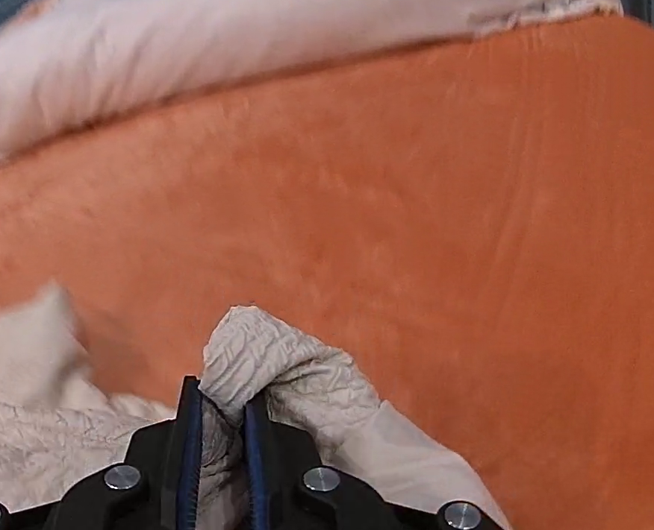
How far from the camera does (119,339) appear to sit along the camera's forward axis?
279 millimetres

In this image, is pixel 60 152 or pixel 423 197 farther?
pixel 60 152

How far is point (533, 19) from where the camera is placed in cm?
70.7

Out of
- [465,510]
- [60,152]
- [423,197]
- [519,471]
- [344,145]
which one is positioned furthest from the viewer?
[60,152]

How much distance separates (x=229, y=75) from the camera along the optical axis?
0.638 metres

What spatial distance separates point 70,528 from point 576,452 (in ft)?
0.663

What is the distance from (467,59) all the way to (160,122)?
1.465ft

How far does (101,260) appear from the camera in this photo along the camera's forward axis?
1.170 feet

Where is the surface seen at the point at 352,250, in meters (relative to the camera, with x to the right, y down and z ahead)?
(0.017, -0.010, 0.313)

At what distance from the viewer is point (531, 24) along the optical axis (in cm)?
70.4

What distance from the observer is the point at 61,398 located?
198mm

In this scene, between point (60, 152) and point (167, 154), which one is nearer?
point (167, 154)

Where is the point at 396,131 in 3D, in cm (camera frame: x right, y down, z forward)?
(7.2, -13.0, 43.9)

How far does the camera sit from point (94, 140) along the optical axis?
0.609 meters

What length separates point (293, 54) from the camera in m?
0.632

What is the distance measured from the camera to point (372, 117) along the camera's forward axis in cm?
47.7

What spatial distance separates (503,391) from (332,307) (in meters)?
0.113

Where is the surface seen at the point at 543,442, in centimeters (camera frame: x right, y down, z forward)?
(10.4, 7.9, 18.5)

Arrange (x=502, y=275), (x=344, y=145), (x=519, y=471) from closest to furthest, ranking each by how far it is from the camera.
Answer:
(x=519, y=471), (x=502, y=275), (x=344, y=145)

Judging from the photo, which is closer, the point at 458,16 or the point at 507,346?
the point at 507,346

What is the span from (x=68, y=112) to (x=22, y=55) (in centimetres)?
13.9

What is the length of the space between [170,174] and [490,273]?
0.336m

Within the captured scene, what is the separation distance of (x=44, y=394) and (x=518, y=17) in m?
0.884
